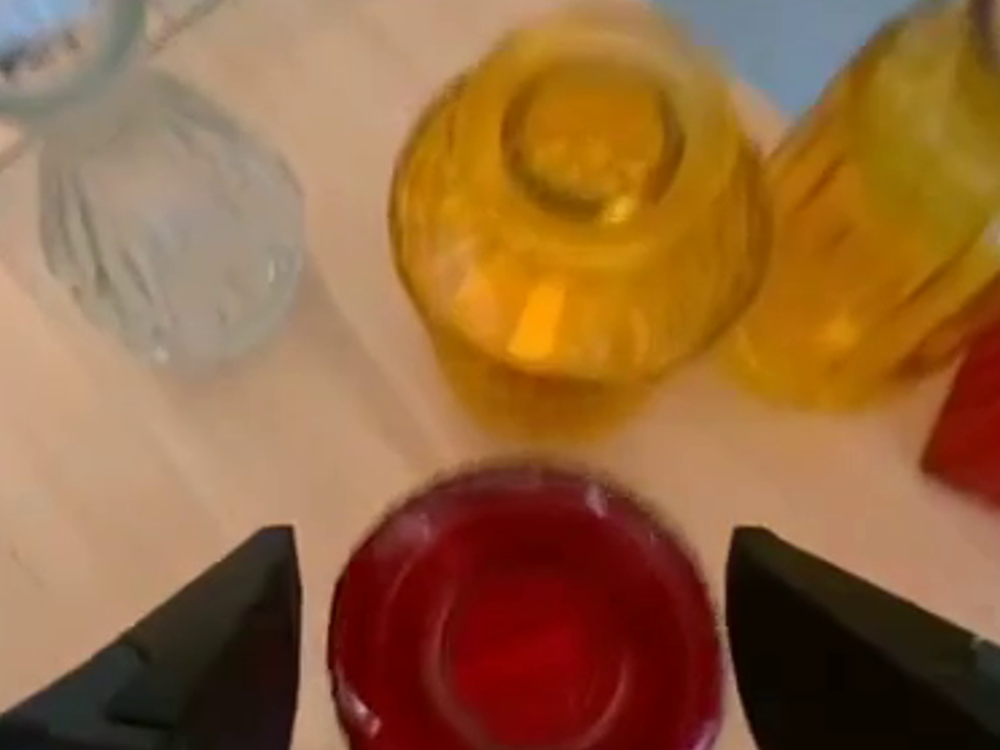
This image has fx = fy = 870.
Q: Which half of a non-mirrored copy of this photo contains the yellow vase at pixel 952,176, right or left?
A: Right.
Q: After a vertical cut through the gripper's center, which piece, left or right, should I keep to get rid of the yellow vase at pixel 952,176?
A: Left.
